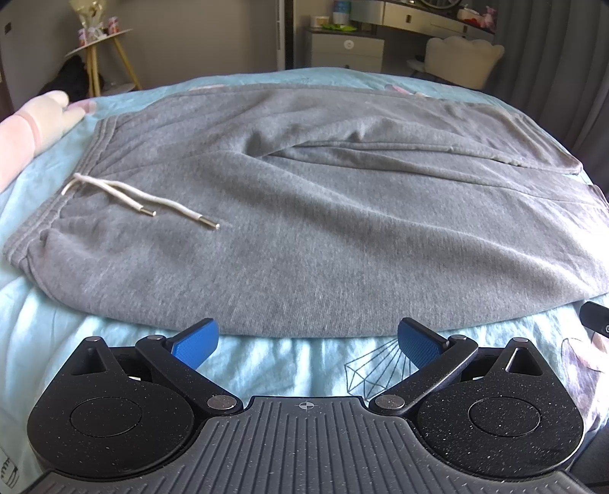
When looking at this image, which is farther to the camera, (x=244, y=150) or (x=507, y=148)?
(x=507, y=148)

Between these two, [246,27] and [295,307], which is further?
[246,27]

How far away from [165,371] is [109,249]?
0.227m

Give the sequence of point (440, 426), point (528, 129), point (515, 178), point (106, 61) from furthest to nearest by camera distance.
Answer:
point (106, 61) → point (528, 129) → point (515, 178) → point (440, 426)

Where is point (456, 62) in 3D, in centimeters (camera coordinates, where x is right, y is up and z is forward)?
(74.0, 95.3, 105.5)

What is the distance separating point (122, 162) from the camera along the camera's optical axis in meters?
0.301

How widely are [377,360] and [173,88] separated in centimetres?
68.0

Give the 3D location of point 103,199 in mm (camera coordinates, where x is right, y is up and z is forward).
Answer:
(-237, 62, 267)

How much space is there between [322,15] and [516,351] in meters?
1.895

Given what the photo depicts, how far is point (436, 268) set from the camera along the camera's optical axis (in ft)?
0.728

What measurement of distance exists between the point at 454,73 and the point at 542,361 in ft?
5.151

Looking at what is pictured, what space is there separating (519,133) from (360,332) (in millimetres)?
534

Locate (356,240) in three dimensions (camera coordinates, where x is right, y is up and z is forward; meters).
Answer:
(0.041, 0.010, 0.238)

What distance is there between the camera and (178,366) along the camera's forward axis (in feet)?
0.244

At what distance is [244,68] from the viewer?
1.546 metres

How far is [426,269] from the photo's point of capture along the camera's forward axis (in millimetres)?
221

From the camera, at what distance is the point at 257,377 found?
6.74 inches

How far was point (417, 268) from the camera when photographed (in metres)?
0.222

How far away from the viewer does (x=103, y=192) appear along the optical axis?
27.2cm

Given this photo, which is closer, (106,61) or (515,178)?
(515,178)

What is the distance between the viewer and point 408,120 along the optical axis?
405mm

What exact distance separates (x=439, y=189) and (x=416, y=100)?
30.5 centimetres

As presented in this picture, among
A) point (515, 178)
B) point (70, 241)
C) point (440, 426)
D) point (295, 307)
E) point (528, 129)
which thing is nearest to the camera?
point (440, 426)
